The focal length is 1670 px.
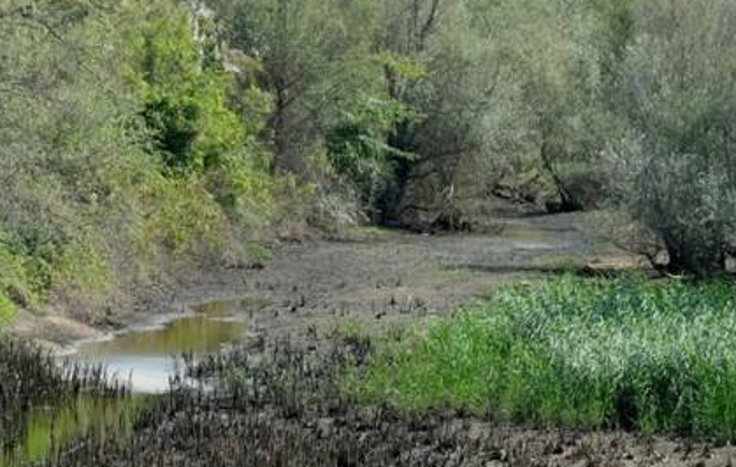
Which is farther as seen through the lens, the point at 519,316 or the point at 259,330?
the point at 259,330

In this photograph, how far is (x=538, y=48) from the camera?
187ft

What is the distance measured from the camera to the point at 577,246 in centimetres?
4673

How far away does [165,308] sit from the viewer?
111ft

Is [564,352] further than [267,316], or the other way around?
[267,316]

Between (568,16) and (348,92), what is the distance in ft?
62.2

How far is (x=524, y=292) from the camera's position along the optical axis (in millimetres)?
28064

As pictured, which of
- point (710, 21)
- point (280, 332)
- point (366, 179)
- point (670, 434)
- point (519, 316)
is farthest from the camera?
point (366, 179)

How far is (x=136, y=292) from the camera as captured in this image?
1358 inches

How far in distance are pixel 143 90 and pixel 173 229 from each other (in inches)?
130

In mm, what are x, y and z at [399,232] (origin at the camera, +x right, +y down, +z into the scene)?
(948, -15, 51806)

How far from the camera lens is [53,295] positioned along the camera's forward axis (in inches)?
1191

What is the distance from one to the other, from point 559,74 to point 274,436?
38.7m

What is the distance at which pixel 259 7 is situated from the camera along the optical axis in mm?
48812

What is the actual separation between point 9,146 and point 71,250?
815 centimetres

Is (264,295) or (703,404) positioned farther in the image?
(264,295)

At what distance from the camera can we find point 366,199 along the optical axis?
53.8 metres

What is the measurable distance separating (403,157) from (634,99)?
56.0ft

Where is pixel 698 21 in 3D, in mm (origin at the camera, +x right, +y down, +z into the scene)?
(6763, -4330, 35830)

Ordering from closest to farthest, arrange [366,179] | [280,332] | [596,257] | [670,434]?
[670,434] → [280,332] → [596,257] → [366,179]

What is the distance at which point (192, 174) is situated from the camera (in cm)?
4051

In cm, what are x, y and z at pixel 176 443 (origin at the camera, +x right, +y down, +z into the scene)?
(-216, 237, 1872)

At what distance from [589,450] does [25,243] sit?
11.8 meters
